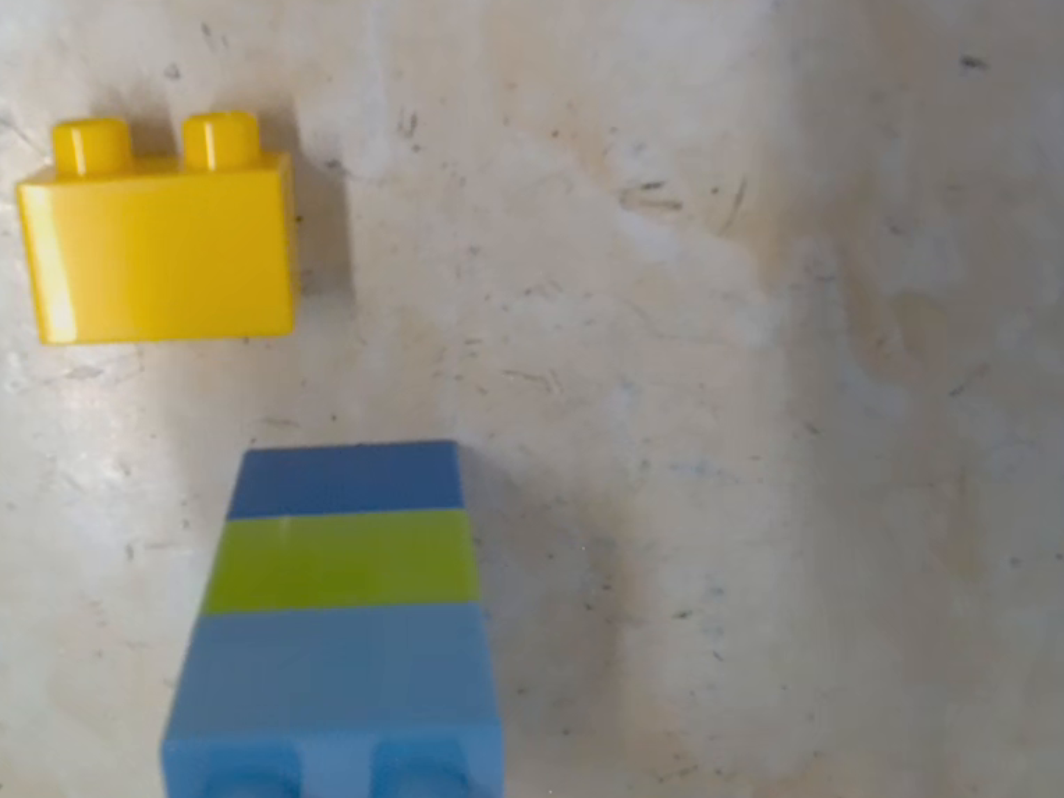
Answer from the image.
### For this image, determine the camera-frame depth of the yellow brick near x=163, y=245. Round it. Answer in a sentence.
Relative to the camera, the yellow brick near x=163, y=245 sits at a depth of 11 centimetres.

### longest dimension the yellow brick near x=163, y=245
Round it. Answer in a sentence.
The true length of the yellow brick near x=163, y=245, not its pixel size, is 3 centimetres.

